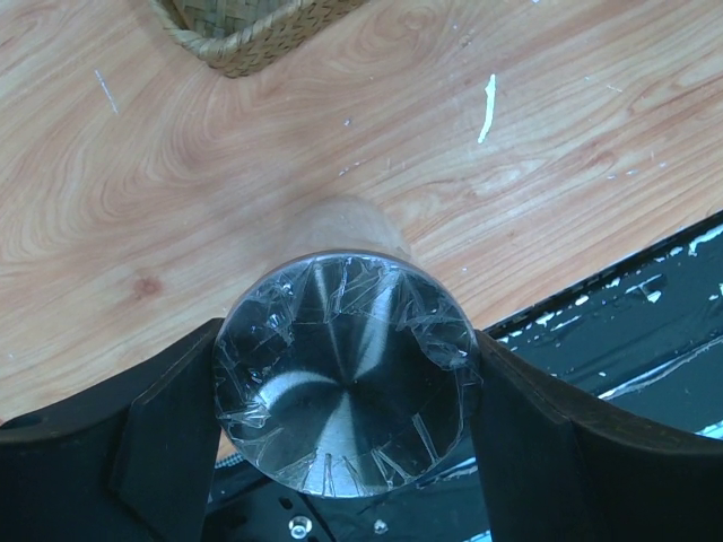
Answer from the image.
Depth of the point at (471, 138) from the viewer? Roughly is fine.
Somewhere near 0.26 m.
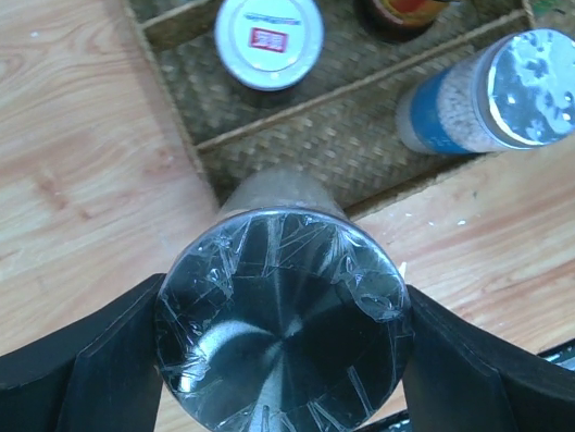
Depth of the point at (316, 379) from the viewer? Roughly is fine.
Somewhere near 0.12 m.
